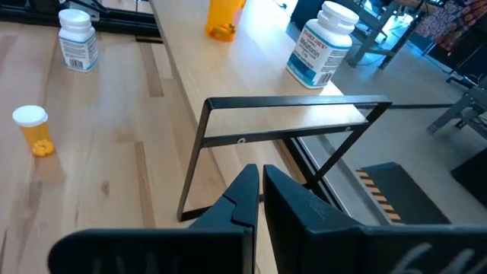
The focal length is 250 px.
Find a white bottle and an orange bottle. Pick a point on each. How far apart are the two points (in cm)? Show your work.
White bottle: at (323, 44), depth ≈ 25.2 cm
Orange bottle: at (222, 19), depth ≈ 28.5 cm
Gap in the image plane ≈ 11.3 cm
Depth gap = 28.5 - 25.2 = 3.3 cm
Total distance = √(gap in the image plane² + depth gap²) = √(11.3² + 3.3²) = 11.8 cm
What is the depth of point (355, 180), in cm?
166.2
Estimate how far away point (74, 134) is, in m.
0.32
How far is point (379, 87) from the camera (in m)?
2.87
